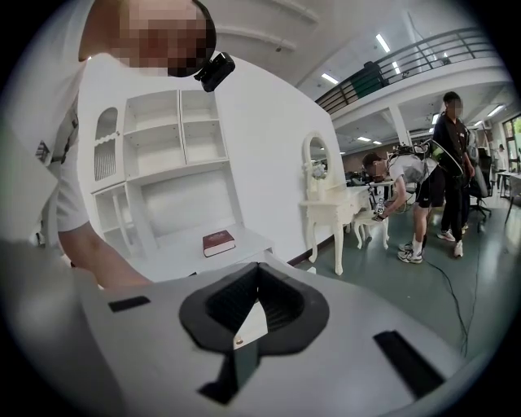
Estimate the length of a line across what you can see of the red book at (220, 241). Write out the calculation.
True size ≈ 15.6 cm
Endpoints: (203, 247), (232, 237)
Size in the image = sqrt((232 - 203)^2 + (247 - 237)^2) = 31 px
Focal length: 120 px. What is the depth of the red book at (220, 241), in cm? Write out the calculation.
Depth = focal length * true size / size in the image = 120 * 15.6 / 31 = 60.4 cm
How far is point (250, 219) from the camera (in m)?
1.133
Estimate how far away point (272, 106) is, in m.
1.201
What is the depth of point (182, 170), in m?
0.749
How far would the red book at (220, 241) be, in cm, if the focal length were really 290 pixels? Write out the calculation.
Depth = focal length * true size / size in the image = 290 * 15.6 / 31 = 145.9 cm
